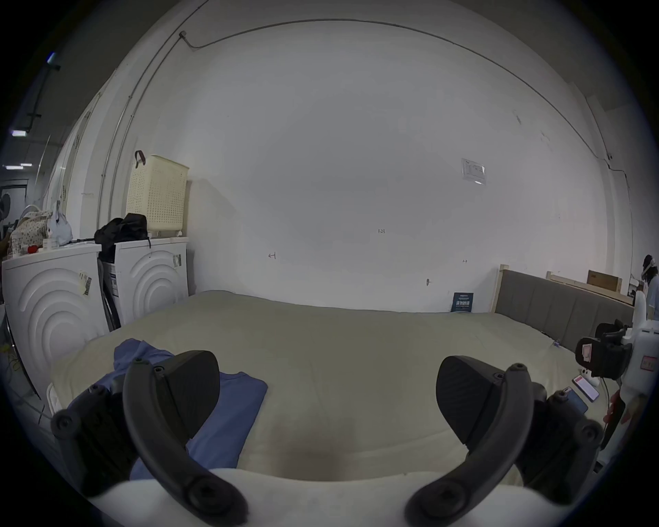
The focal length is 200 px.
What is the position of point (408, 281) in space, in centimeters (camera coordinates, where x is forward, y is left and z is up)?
(113.3, -48.1, -10.6)

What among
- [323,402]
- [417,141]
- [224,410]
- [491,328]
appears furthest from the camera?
[417,141]

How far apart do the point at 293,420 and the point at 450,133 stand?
5.537 ft

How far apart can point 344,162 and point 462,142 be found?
2.927ft

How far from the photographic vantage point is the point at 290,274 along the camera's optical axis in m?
1.159

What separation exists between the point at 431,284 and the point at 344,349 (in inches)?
30.74

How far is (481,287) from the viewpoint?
3.643 feet

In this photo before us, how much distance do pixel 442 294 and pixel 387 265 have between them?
1.451ft

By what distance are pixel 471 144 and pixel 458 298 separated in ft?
3.668

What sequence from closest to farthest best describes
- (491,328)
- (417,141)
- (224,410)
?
(224,410) → (491,328) → (417,141)

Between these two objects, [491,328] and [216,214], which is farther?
[216,214]

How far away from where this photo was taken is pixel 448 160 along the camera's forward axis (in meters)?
1.021

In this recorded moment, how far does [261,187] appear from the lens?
3.610ft

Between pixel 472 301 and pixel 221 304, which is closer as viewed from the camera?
pixel 221 304

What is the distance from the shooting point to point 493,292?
109.4 cm

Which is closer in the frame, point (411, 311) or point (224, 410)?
point (224, 410)

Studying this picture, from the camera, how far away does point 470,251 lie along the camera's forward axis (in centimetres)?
108.9

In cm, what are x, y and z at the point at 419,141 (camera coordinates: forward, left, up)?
(101.6, -58.2, 80.1)

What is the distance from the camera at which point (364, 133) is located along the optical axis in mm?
1028

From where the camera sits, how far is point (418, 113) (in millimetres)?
984

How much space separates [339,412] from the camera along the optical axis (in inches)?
14.27

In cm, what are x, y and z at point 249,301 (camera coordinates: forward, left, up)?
(105.9, 47.0, -21.5)

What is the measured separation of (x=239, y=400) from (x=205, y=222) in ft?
3.935
